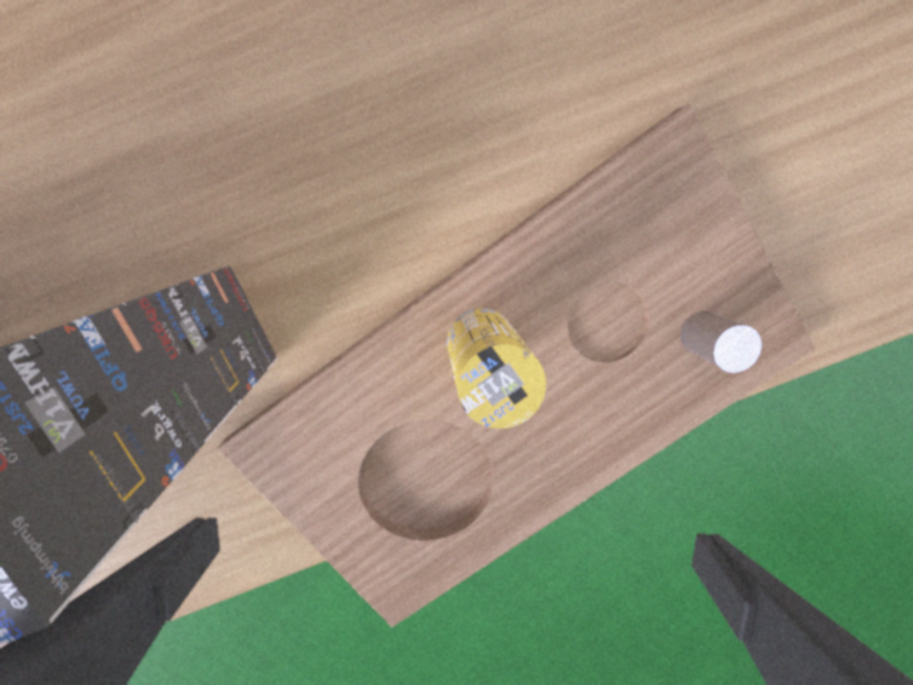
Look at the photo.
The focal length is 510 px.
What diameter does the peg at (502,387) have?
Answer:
24 mm
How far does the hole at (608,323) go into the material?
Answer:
3 mm
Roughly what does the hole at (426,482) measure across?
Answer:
52 mm
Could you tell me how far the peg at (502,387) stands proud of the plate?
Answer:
47 mm
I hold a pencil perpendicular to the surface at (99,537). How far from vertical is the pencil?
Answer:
90 degrees
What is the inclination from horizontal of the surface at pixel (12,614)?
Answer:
0 degrees
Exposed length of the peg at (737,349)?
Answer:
22 mm
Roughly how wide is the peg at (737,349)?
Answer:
16 mm
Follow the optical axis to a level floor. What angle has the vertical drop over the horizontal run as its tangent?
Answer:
74 degrees
